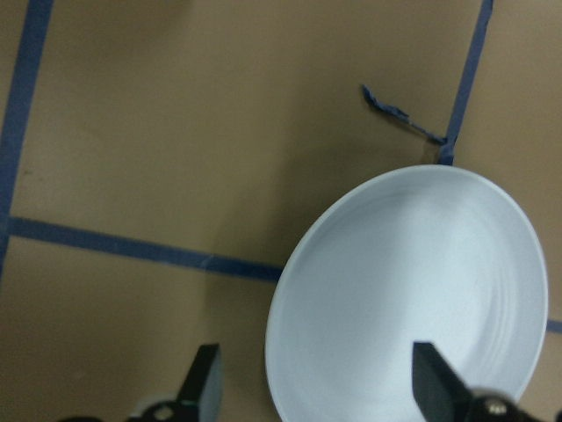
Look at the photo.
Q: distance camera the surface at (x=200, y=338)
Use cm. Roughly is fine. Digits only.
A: 24
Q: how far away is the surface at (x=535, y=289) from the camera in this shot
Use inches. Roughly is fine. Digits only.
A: 11
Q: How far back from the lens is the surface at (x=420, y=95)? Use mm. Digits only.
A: 257
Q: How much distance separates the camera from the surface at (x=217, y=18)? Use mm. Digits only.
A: 215
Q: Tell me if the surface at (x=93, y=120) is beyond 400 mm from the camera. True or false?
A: False.
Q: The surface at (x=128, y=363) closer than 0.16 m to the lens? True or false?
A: False.
